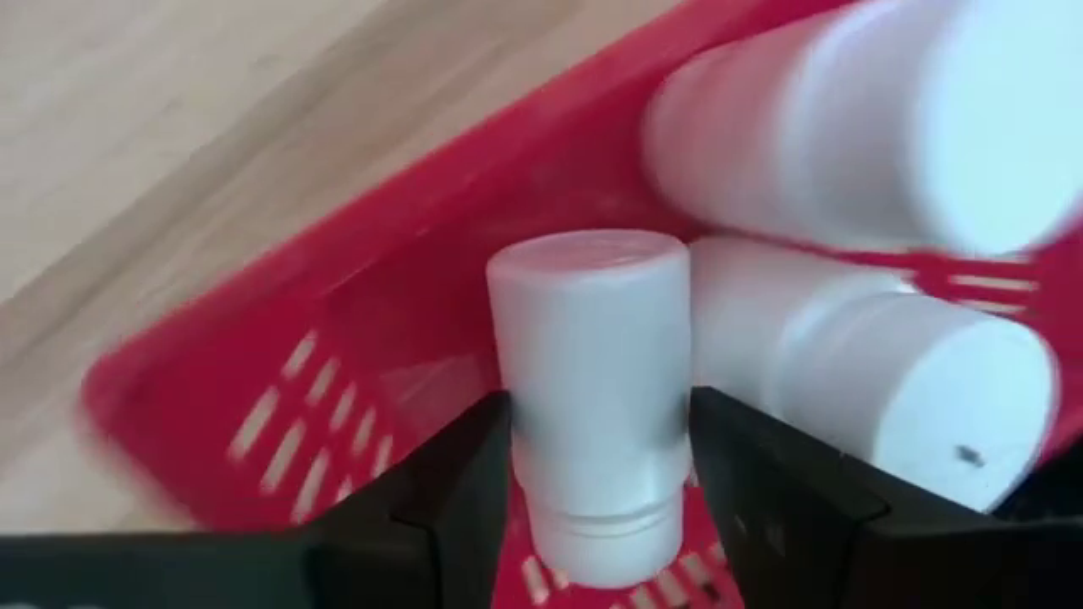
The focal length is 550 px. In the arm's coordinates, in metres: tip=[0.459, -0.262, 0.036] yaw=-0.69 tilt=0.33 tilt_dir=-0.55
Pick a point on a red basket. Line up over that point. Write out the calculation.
Red basket: at (362, 296)
Where the gripper would land: (596, 405)
Gap right in the picture ≈ -0.042 m
Gap up in the picture ≈ 0.017 m
Picture right, in the arm's axes = (cos(yaw), sin(yaw)) = (cos(-0.69), sin(-0.69)) = (0.771, -0.637)
Picture up, in the arm's axes = (-sin(yaw), cos(yaw)) = (0.637, 0.771)
Move = gap right × picture right + gap up × picture up = -0.042 × (0.771, -0.637) + 0.017 × (0.637, 0.771) = (-0.022, 0.040) m
New position = tip + move = (0.459, -0.262) + (-0.022, 0.040) = (0.437, -0.222) m
Length of the move = √((-0.022)² + 0.040²) = 0.046 m
Already lined up (within 0.02 m)? 0.046 ≥ 0.02, so no
